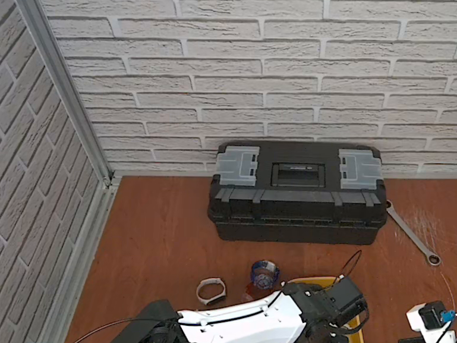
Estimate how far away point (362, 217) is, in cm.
98.3
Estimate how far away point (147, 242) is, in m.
1.083
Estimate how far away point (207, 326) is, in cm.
49.9
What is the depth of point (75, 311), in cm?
96.9
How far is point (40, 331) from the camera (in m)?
0.972
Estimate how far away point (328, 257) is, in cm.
105.9
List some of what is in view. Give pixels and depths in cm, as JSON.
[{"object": "silver combination wrench", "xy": [433, 259], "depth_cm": 105.4}]
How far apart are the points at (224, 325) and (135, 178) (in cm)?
84.7
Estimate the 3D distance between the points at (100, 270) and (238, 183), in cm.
40.2
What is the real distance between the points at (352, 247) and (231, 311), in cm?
57.8
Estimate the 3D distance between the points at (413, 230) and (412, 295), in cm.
19.0
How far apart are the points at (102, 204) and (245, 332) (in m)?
0.855
